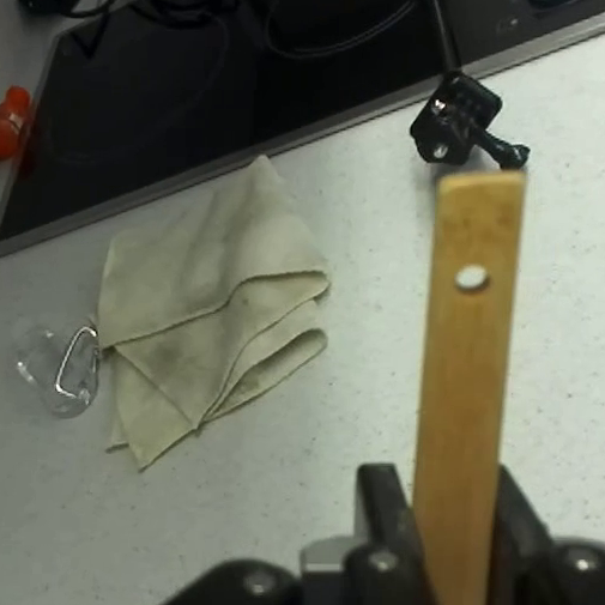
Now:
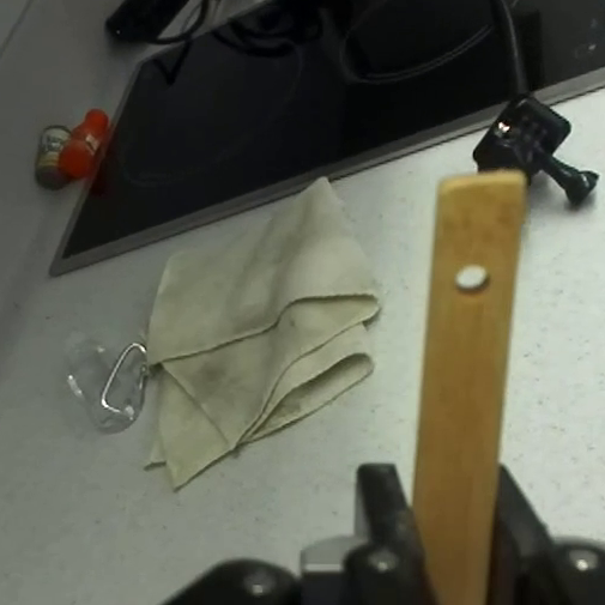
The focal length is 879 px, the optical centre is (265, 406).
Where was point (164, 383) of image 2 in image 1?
[118, 366]
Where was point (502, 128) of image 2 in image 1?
[438, 106]
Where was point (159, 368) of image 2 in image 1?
[112, 351]
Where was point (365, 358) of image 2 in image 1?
[320, 333]
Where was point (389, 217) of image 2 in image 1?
[330, 193]
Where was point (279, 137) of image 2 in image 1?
[211, 113]
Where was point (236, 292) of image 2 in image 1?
[184, 272]
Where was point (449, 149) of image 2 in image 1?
[383, 124]
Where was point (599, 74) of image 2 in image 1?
[522, 49]
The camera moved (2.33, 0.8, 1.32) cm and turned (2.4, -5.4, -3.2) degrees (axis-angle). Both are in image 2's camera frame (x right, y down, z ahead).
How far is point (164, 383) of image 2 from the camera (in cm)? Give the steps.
Match in image 1: (118, 366)
Lens distortion: small
Without the rotation = (118, 366) rotated by (-2.4, 5.4, 3.2) degrees = (204, 397)
Disparity in x = 204 - 164 = 40 px
Pixels from centre = 204 - 265 = -61 px
Depth = (focal length * move right - pixels from centre * move ahead) / disparity = (879 * 2.33 - (-61) * 1.32) / 40 = (2048.07 - (-80.52)) / 40 = 2128.59 / 40 = 53.2 cm
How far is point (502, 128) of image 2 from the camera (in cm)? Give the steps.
Match in image 1: (438, 106)
Lens distortion: small
Without the rotation = (438, 106) rotated by (-2.4, 5.4, 3.2) degrees = (539, 152)
Disparity in x = 539 - 502 = 37 px
Pixels from centre = 539 - 265 = 274 px
Depth = (focal length * move right - pixels from centre * move ahead) / disparity = (879 * 2.33 - 274 * 1.32) / 37 = (2048.07 - 361.68) / 37 = 1686.39 / 37 = 45.6 cm
